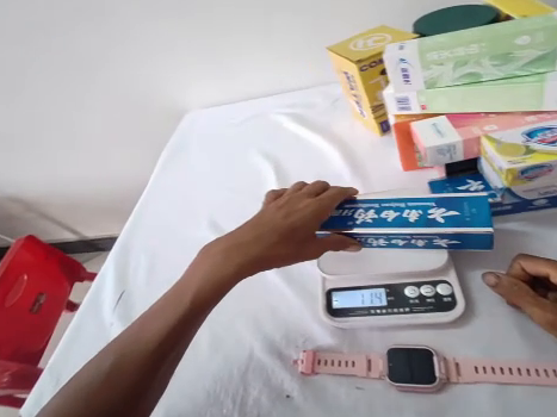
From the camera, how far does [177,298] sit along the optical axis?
303 mm

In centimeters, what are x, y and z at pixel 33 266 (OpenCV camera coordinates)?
(-57.3, 17.5, 99.0)

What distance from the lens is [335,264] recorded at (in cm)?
39.9

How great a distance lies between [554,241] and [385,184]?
20.2 centimetres

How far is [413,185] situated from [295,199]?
0.206 metres

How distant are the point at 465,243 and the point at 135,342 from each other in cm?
28.8

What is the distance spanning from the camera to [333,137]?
583 mm

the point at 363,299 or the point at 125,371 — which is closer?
the point at 125,371

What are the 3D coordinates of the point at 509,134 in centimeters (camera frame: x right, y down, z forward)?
(21.7, -9.1, 33.2)

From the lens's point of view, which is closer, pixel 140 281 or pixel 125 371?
pixel 125 371

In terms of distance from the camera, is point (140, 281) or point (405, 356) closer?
point (405, 356)

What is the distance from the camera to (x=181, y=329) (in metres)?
0.301

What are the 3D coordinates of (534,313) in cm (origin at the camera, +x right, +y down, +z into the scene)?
(19.6, 10.4, 28.7)

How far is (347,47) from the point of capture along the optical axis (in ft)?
1.553

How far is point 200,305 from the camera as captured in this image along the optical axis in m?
0.301

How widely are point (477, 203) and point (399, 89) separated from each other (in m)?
0.175

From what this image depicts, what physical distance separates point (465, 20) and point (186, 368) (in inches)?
24.48

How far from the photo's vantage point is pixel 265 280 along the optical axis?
17.71 inches

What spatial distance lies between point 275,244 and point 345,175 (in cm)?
24.6

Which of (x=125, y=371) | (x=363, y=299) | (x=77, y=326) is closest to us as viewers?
(x=125, y=371)

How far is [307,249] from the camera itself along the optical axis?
0.338 metres

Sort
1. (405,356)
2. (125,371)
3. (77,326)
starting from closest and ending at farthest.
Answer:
(125,371) → (405,356) → (77,326)

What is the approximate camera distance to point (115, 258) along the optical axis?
57.7 centimetres
